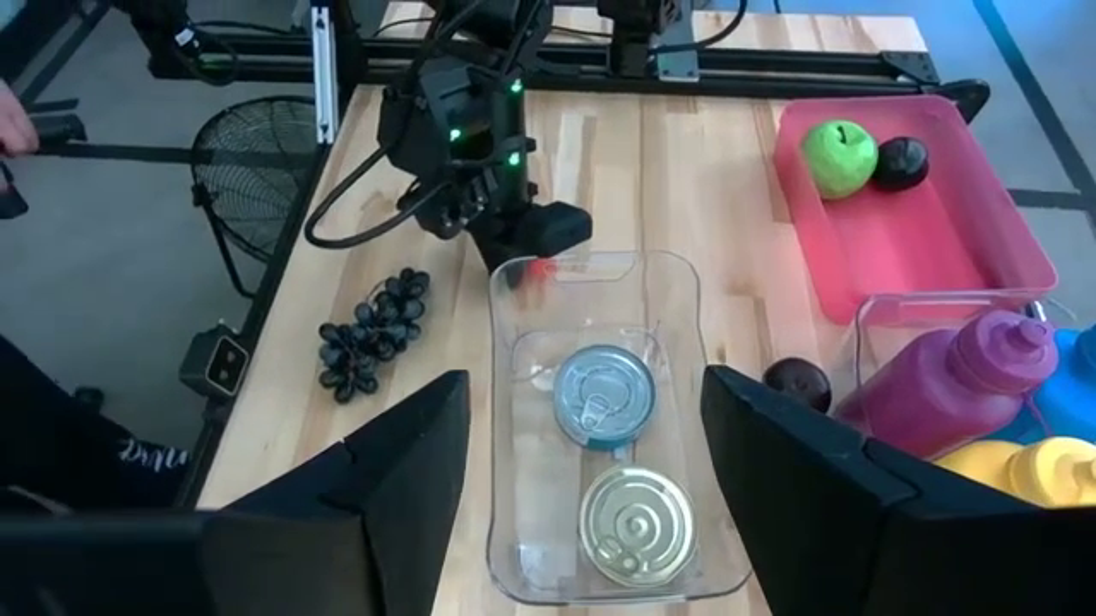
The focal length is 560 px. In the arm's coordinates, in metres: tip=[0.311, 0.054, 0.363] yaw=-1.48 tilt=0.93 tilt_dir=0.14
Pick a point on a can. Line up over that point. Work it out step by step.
Can: pixel (637, 524)
Going straight down, the gripper lands at: (593, 594)
Gap right in the picture ≈ 0.034 m
Gap up in the picture ≈ 0.044 m
Picture right, in the arm's axes = (cos(yaw), sin(yaw)) = (cos(-1.48), sin(-1.48)) = (0.091, -0.996)
Picture up, in the arm's axes = (-sin(yaw), cos(yaw)) = (0.996, 0.091)
Move = gap right · picture right + gap up · picture up = 0.034 · (0.091, -0.996) + 0.044 · (0.996, 0.091) = (0.047, -0.030) m
Target = tip + move = (0.311, 0.054) + (0.047, -0.030) = (0.358, 0.024) m
Distance to move = √(0.047² + (-0.030)²) = 0.056 m
Lined up to begin with (within 0.02 m)? 0.056 ≥ 0.02, so no
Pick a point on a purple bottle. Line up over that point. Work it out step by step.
Purple bottle: pixel (942, 396)
Going straight down, the gripper lands at: (593, 594)
Gap right in the picture ≈ 0.228 m
Gap up in the picture ≈ 0.100 m
Picture right, in the arm's axes = (cos(yaw), sin(yaw)) = (cos(-1.48), sin(-1.48)) = (0.091, -0.996)
Picture up, in the arm's axes = (-sin(yaw), cos(yaw)) = (0.996, 0.091)
Move = gap right · picture right + gap up · picture up = 0.228 · (0.091, -0.996) + 0.100 · (0.996, 0.091) = (0.120, -0.218) m
Target = tip + move = (0.311, 0.054) + (0.120, -0.218) = (0.431, -0.164) m
Distance to move = √(0.120² + (-0.218)²) = 0.249 m
Lined up to begin with (within 0.02 m)? 0.249 ≥ 0.02, so no
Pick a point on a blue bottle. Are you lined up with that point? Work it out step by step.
Blue bottle: pixel (1067, 392)
Going straight down, the gripper lands at: (593, 594)
Gap right in the picture ≈ 0.307 m
Gap up in the picture ≈ 0.101 m
Picture right, in the arm's axes = (cos(yaw), sin(yaw)) = (cos(-1.48), sin(-1.48)) = (0.091, -0.996)
Picture up, in the arm's axes = (-sin(yaw), cos(yaw)) = (0.996, 0.091)
Move = gap right · picture right + gap up · picture up = 0.307 · (0.091, -0.996) + 0.101 · (0.996, 0.091) = (0.129, -0.297) m
Target = tip + move = (0.311, 0.054) + (0.129, -0.297) = (0.440, -0.243) m
Distance to move = √(0.129² + (-0.297)²) = 0.324 m
Lined up (within 0.02 m)? 0.324 ≥ 0.02, so no
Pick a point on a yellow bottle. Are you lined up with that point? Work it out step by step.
Yellow bottle: pixel (1045, 471)
Going straight down, the gripper lands at: (593, 594)
Gap right in the picture ≈ 0.235 m
Gap up in the picture ≈ 0.039 m
Picture right, in the arm's axes = (cos(yaw), sin(yaw)) = (cos(-1.48), sin(-1.48)) = (0.091, -0.996)
Picture up, in the arm's axes = (-sin(yaw), cos(yaw)) = (0.996, 0.091)
Move = gap right · picture right + gap up · picture up = 0.235 · (0.091, -0.996) + 0.039 · (0.996, 0.091) = (0.060, -0.231) m
Target = tip + move = (0.311, 0.054) + (0.060, -0.231) = (0.371, -0.177) m
Distance to move = √(0.060² + (-0.231)²) = 0.239 m
Lined up (within 0.02 m)? 0.239 ≥ 0.02, so no
